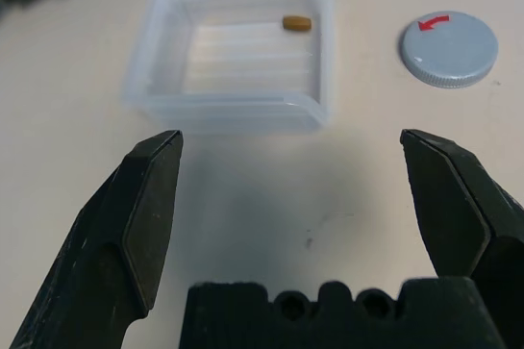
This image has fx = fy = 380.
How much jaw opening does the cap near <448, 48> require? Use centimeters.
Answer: 5.0 centimeters
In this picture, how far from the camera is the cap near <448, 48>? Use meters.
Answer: 0.211 meters
